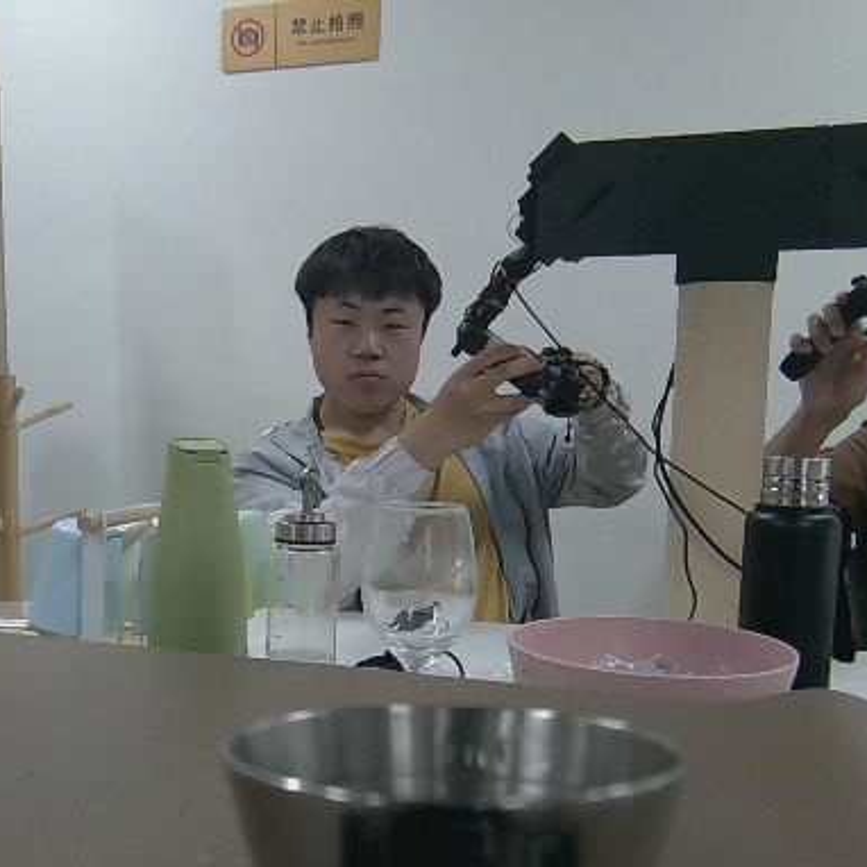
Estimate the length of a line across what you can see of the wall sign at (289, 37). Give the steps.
Physical span ≈ 39.7 cm
Endpoints: (221, 37), (380, 37)
Span in the image = 380 - 221 = 159 px
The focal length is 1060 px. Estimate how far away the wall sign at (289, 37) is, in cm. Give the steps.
Depth = focal length × physical span / span in the image = 1060 × 39.7 / 159 = 264.7 cm
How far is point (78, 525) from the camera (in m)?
0.818
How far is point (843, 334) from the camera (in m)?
1.179
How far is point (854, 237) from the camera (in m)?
1.044
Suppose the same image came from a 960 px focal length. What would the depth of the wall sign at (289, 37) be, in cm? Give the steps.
Depth = focal length × physical span / span in the image = 960 × 39.7 / 159 = 239.7 cm
